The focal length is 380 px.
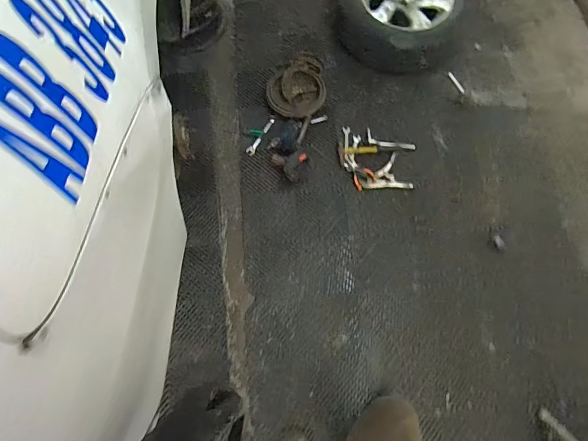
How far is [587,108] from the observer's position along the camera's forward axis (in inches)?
64.12

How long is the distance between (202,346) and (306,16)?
169.9 cm

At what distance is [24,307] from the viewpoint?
1.193 feet

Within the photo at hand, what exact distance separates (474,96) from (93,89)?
1.57 meters

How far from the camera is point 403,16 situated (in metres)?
1.62

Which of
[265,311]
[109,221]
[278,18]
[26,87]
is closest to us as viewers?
[26,87]

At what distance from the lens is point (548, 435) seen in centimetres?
118.6

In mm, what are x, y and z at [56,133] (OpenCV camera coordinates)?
(-267, -97, 420)

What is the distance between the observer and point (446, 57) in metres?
1.65

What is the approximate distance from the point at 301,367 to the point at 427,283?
556 mm

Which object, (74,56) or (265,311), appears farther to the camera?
(265,311)

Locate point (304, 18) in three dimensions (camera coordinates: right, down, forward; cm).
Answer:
(5.2, -105.5, 200.1)

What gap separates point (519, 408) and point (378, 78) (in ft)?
4.53

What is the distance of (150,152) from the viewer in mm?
623

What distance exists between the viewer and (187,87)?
1534 millimetres

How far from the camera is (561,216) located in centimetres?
146.3

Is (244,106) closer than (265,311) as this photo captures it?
No

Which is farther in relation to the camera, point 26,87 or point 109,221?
point 109,221

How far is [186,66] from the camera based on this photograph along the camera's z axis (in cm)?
152.8

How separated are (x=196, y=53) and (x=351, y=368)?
136.3cm

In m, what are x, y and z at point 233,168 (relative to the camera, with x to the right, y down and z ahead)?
(-0.244, -0.209, 1.515)

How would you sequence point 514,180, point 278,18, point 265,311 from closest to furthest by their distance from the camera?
point 265,311
point 514,180
point 278,18

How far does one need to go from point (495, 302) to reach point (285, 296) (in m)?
0.76
